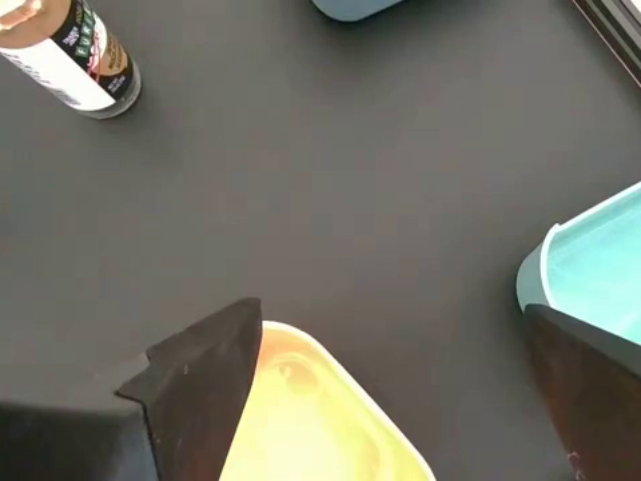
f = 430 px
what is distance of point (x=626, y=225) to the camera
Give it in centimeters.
29.2
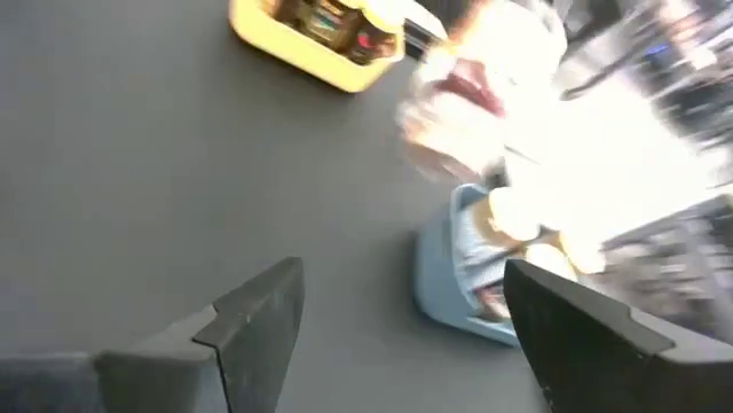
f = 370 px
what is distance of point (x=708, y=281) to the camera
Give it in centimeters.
230.1
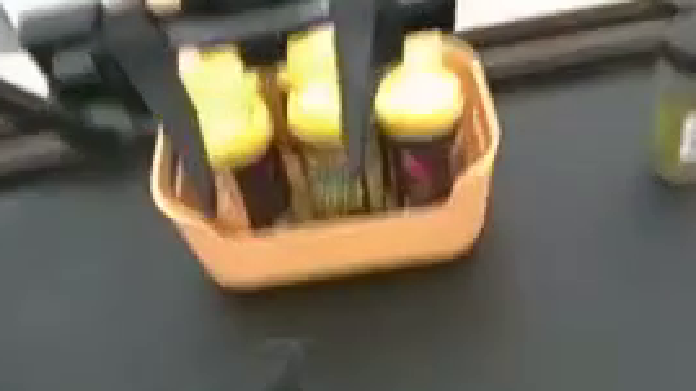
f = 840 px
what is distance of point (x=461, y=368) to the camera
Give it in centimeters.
46.7
